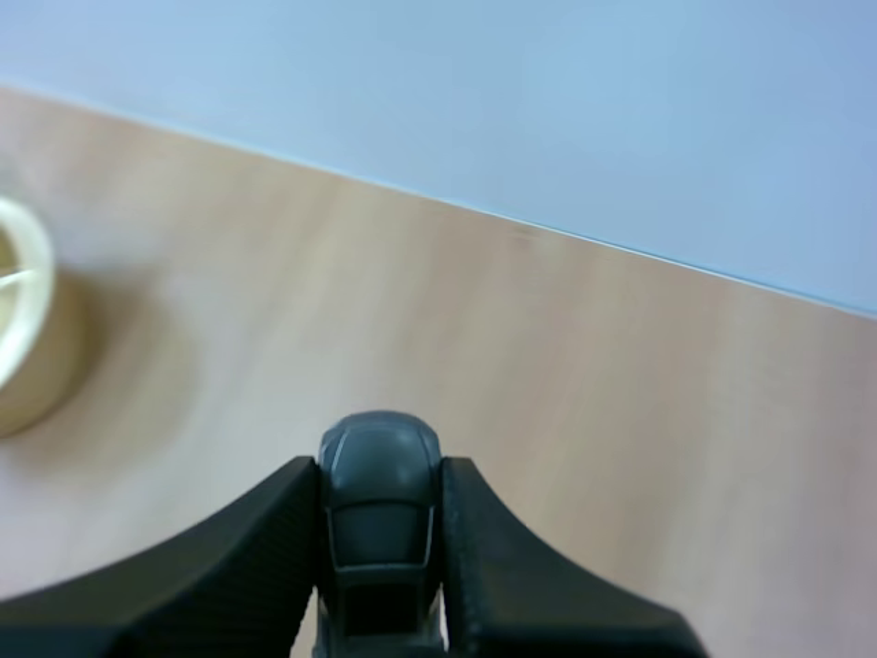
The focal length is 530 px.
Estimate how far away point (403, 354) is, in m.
0.333
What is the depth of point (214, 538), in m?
0.078
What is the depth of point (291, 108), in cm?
35.0
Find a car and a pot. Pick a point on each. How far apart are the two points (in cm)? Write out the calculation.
Car: at (380, 510), depth ≈ 10.7 cm
Pot: at (25, 329), depth ≈ 30.2 cm
Offset in the image plane ≈ 23.1 cm
Depth offset = 30.2 − 10.7 = 19.5 cm
Distance = √(offset in the image plane² + depth offset²) = √(23.1² + 19.5²) = 30.2 cm
